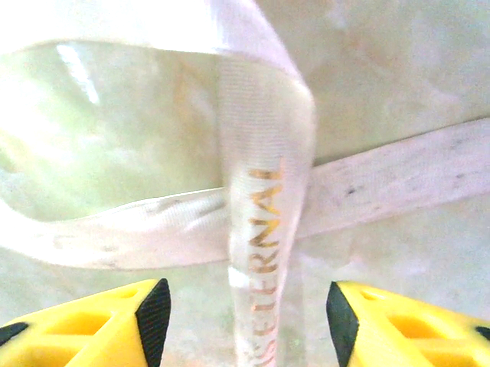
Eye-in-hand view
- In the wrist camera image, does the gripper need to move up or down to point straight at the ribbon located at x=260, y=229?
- Up.
